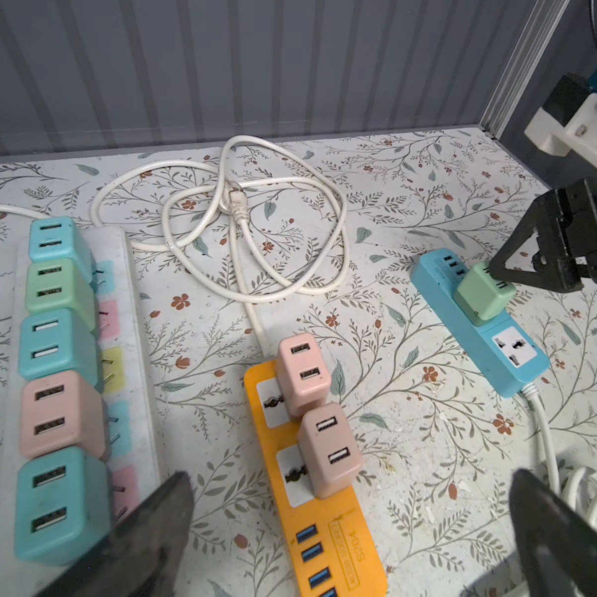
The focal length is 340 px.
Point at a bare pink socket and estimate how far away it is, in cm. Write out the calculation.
Position in the image: (62, 407)
Endpoints: (64, 447), (65, 371)
Size in pixels = √((65 - 64)² + (447 - 371)²) = 76 px
Real size ≈ 3.9 cm
Depth = focal length × real size / size in pixels = 340 × 3.9 / 76 = 17.4 cm
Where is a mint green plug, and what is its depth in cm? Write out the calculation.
Position in the image: (484, 295)
Endpoints: (464, 277), (501, 311)
Size in pixels = √((501 - 464)² + (311 - 277)²) = 50 px
Real size ≈ 4.4 cm
Depth = focal length × real size / size in pixels = 340 × 4.4 / 50 = 29.9 cm
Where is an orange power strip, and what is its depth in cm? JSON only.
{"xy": [338, 566], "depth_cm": 19.6}
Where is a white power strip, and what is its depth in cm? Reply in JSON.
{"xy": [132, 467], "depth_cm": 20.5}
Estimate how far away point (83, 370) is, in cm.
20.3
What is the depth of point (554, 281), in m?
0.24
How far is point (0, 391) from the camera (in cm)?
24.3
